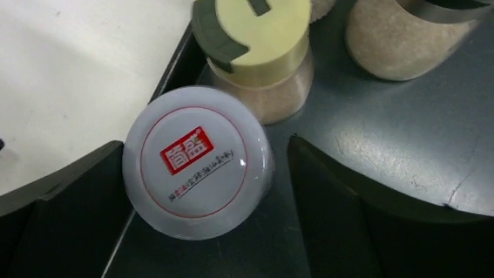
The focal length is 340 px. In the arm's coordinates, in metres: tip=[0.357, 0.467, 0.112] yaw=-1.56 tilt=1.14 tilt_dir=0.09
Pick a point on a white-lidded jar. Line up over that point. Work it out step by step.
White-lidded jar: at (199, 159)
Where the gripper would land: (206, 146)
Gap right in the image ≈ 0.000 m
Gap up in the image ≈ -0.006 m
Image right, in the arm's axes = (cos(yaw), sin(yaw)) = (cos(-1.56), sin(-1.56)) = (0.011, -1.000)
Image up, in the arm's axes = (-sin(yaw), cos(yaw)) = (1.000, 0.011)
Move = gap right * image right + gap up * image up = 0.000 * (0.011, -1.000) + (-0.006) * (1.000, 0.011) = (-0.006, 0.000) m
Goal = tip + move = (0.357, 0.467) + (-0.006, 0.000) = (0.351, 0.467) m
Length of the move = sqrt((-0.006)^2 + 0.000^2) = 0.006 m
Already lined up (within 0.02 m)? 0.006 < 0.02, so yes
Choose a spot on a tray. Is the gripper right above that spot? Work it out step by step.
Tray: at (420, 134)
Where the gripper would land: (206, 146)
Gap right in the image ≈ 0.117 m
Gap up in the image ≈ 0.014 m
Image right, in the arm's axes = (cos(yaw), sin(yaw)) = (cos(-1.56), sin(-1.56)) = (0.011, -1.000)
Image up, in the arm's axes = (-sin(yaw), cos(yaw)) = (1.000, 0.011)
Move = gap right * image right + gap up * image up = 0.117 * (0.011, -1.000) + 0.014 * (1.000, 0.011) = (0.015, -0.117) m
Goal = tip + move = (0.357, 0.467) + (0.015, -0.117) = (0.372, 0.350) m
Length of the move = sqrt(0.015^2 + (-0.117)^2) = 0.118 m
Lined up (within 0.02 m)? 0.118 >= 0.02, so no
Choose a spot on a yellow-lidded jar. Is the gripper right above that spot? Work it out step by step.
Yellow-lidded jar: at (252, 7)
Where the gripper would land: (206, 146)
Gap right in the image ≈ 0.025 m
Gap up in the image ≈ 0.050 m
Image right, in the arm's axes = (cos(yaw), sin(yaw)) = (cos(-1.56), sin(-1.56)) = (0.011, -1.000)
Image up, in the arm's axes = (-sin(yaw), cos(yaw)) = (1.000, 0.011)
Move = gap right * image right + gap up * image up = 0.025 * (0.011, -1.000) + 0.050 * (1.000, 0.011) = (0.050, -0.024) m
Goal = tip + move = (0.357, 0.467) + (0.050, -0.024) = (0.407, 0.443) m
Length of the move = sqrt(0.050^2 + (-0.024)^2) = 0.055 m
Lined up (within 0.02 m)? 0.055 >= 0.02, so no
